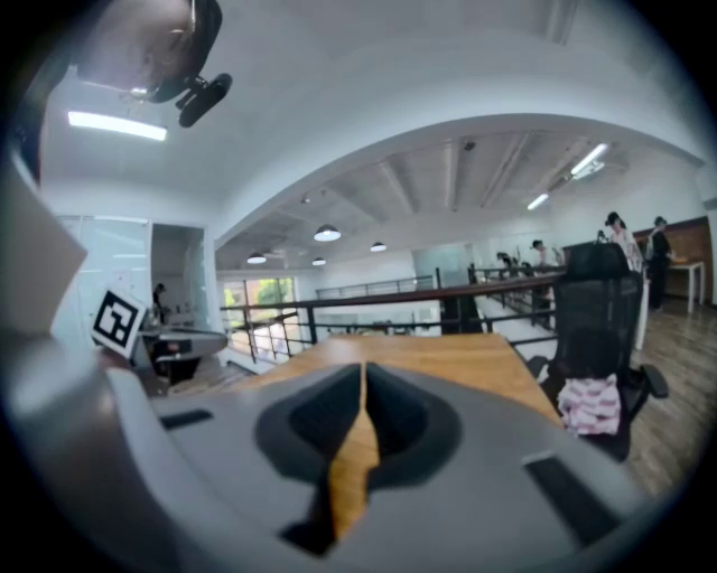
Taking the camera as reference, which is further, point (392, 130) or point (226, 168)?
point (226, 168)

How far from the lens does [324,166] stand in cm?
124.9

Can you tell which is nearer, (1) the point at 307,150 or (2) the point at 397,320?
(1) the point at 307,150

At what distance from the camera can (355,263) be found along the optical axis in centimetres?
719.2

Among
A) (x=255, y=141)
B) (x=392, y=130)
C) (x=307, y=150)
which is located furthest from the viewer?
(x=255, y=141)

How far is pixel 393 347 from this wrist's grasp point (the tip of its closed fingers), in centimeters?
75.6

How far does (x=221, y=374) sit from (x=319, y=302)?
213.8cm

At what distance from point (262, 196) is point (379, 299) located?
1.731m

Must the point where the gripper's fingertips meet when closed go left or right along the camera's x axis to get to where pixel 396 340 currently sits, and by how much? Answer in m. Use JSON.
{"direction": "right", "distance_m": 0.183}

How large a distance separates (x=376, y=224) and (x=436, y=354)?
6638 millimetres

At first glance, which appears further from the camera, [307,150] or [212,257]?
[212,257]

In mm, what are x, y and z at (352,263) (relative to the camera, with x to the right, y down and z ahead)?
(-485, -791, 7239)

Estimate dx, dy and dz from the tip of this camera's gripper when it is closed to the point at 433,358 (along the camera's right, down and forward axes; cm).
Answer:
(28.9, 26.0, 51.3)

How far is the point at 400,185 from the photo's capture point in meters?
4.196

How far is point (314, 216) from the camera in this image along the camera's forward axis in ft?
16.515

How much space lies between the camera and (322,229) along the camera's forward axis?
3195 mm

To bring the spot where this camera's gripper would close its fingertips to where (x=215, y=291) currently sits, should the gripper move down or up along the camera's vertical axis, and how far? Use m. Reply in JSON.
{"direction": "down", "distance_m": 0.106}

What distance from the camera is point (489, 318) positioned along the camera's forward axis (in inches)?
37.36

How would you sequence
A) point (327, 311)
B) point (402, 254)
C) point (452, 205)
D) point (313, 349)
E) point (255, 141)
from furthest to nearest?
point (327, 311) → point (402, 254) → point (452, 205) → point (255, 141) → point (313, 349)

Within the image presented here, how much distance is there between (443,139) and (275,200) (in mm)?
1722

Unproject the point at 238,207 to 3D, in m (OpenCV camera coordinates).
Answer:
(-1.740, -1.030, 1.903)

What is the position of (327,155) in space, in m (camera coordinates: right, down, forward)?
(-0.308, -1.092, 1.229)

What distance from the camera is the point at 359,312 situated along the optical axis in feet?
22.040

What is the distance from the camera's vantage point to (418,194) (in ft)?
16.001

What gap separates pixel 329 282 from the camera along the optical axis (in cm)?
765.0

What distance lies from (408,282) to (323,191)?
451.0 cm

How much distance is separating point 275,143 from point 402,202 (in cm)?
443.9
